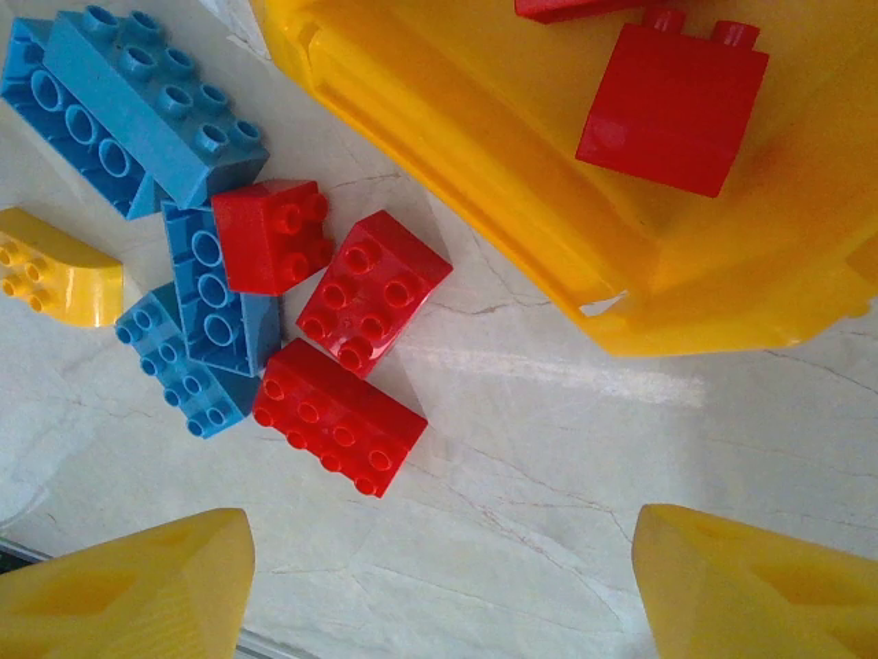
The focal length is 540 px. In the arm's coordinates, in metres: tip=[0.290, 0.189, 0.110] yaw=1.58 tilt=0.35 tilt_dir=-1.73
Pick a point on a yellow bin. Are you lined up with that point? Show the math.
Yellow bin: pixel (453, 151)
Spot straight below the gripper: (540, 326)
Gap right in the picture ≈ -0.015 m
Gap up in the picture ≈ 0.058 m
Picture right, in the arm's axes = (cos(yaw), sin(yaw)) = (cos(1.58), sin(1.58)) = (-0.009, 1.000)
Picture up, in the arm's axes = (-sin(yaw), cos(yaw)) = (-1.000, -0.009)
Move = gap right × picture right + gap up × picture up = -0.015 × (-0.009, 1.000) + 0.058 × (-1.000, -0.009) = (-0.058, -0.016) m
Target = tip + move = (0.290, 0.189) + (-0.058, -0.016) = (0.232, 0.173) m
Distance to move = √((-0.058)² + (-0.016)²) = 0.060 m
Lined up (within 0.02 m)? 0.060 ≥ 0.02, so no
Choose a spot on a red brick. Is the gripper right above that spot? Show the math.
Red brick: pixel (672, 102)
Spot straight below the gripper: (540, 326)
Gap right in the picture ≈ 0.030 m
Gap up in the picture ≈ 0.068 m
Picture right, in the arm's axes = (cos(yaw), sin(yaw)) = (cos(1.58), sin(1.58)) = (-0.009, 1.000)
Picture up, in the arm's axes = (-sin(yaw), cos(yaw)) = (-1.000, -0.009)
Move = gap right × picture right + gap up × picture up = 0.030 × (-0.009, 1.000) + 0.068 × (-1.000, -0.009) = (-0.068, 0.029) m
Target = tip + move = (0.290, 0.189) + (-0.068, 0.029) = (0.222, 0.218) m
Distance to move = √((-0.068)² + 0.029²) = 0.074 m
Lined up (within 0.02 m)? 0.074 ≥ 0.02, so no
